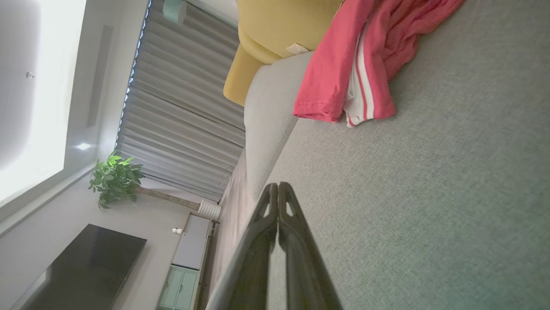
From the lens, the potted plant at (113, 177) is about 2.98 meters away.
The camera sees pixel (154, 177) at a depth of 4.07 meters.
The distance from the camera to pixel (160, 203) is 3.55 meters.
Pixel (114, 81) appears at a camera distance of 3.39 meters.
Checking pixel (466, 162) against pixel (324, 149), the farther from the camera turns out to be pixel (324, 149).
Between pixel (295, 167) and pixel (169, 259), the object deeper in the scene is pixel (169, 259).
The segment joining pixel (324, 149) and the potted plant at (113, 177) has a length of 3.62 meters.
